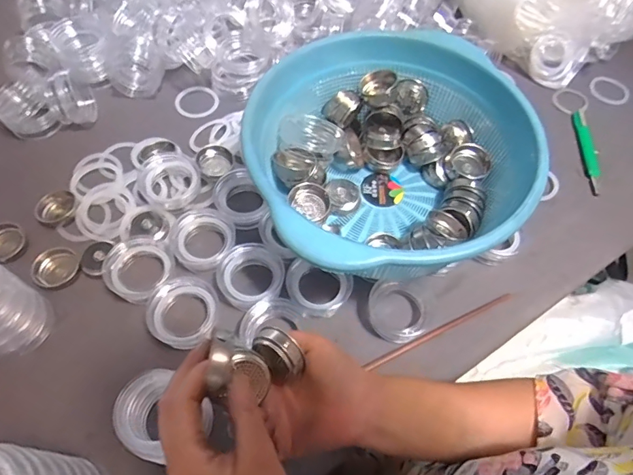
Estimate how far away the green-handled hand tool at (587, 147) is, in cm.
63.1
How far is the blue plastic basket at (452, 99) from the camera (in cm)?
47.7
